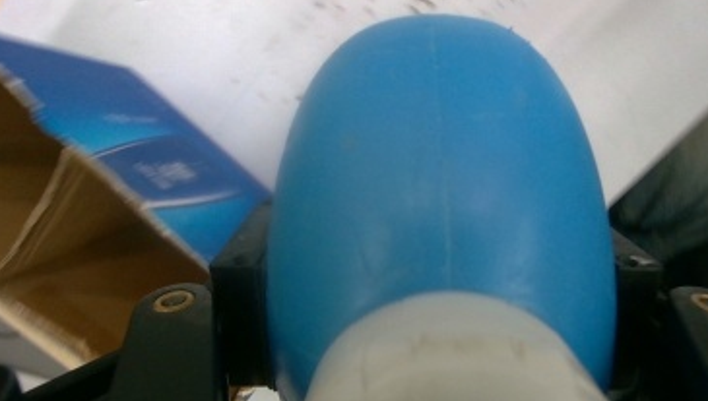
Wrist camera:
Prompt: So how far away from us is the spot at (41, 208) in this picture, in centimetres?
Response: 24.0 cm.

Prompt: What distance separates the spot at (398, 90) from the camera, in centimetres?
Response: 7.5 cm.

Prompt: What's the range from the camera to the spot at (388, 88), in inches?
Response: 3.0 in.

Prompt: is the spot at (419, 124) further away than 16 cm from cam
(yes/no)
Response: No.

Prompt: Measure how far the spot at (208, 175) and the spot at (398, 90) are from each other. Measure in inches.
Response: 10.1 in.

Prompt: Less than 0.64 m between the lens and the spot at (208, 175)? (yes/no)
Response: Yes.

